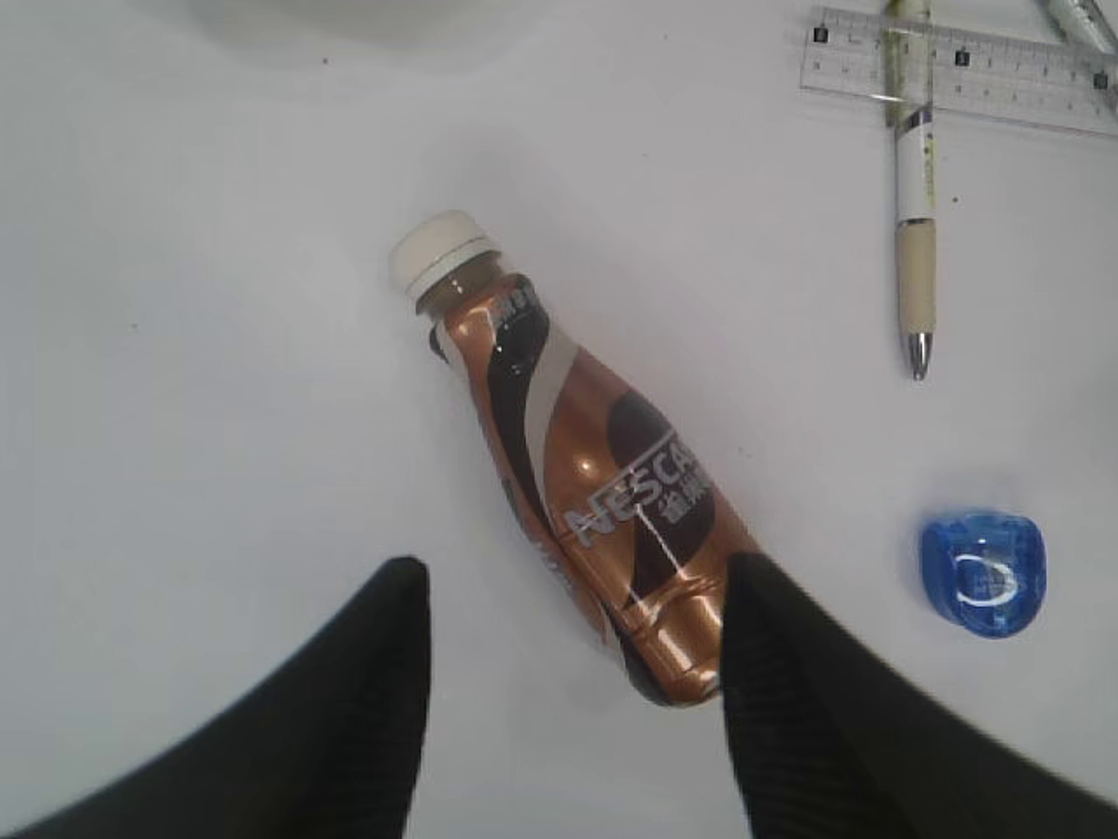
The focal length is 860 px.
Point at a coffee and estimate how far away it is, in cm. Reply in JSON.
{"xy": [584, 516], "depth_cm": 24.7}
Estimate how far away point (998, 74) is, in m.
0.30
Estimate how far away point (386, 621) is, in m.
0.10
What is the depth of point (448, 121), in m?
0.30
